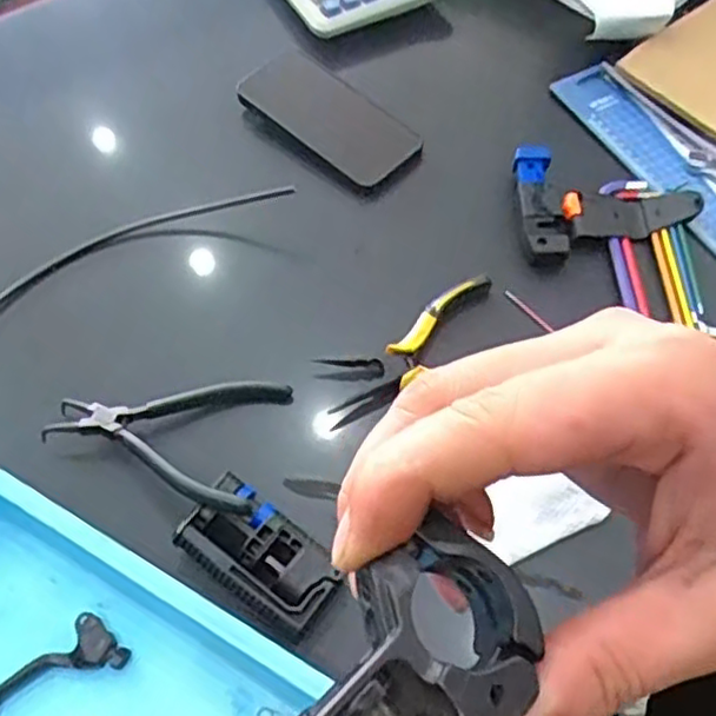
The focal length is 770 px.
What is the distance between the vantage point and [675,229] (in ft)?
1.995

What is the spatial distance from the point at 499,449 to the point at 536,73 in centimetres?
67.9

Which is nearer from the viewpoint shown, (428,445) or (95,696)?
(428,445)

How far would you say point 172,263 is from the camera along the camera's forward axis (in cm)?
62.5

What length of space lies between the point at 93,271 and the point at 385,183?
244mm

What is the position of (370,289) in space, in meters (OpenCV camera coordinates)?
(0.010, -0.057, 0.632)

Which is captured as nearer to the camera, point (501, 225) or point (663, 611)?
point (663, 611)

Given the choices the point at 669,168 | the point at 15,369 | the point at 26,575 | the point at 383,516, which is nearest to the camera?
the point at 383,516

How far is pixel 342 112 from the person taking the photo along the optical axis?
65.5 cm

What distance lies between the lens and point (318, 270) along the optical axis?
24.96 inches

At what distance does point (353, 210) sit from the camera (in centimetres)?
63.0

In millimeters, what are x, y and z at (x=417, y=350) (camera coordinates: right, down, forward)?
(43, -5, 548)

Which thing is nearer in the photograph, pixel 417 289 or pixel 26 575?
pixel 26 575

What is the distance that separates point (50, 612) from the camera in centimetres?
46.9

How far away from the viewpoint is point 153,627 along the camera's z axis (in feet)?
1.515

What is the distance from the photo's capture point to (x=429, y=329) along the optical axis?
0.551 meters

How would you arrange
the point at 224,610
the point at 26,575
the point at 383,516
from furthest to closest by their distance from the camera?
the point at 26,575 → the point at 224,610 → the point at 383,516

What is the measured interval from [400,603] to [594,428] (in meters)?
0.052

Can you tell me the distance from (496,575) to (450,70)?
687 millimetres

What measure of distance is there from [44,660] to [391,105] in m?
0.576

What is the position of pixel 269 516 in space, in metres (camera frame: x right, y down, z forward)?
(-0.055, 0.098, 0.473)

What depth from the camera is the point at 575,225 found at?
23.87 inches

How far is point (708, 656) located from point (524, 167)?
0.517m
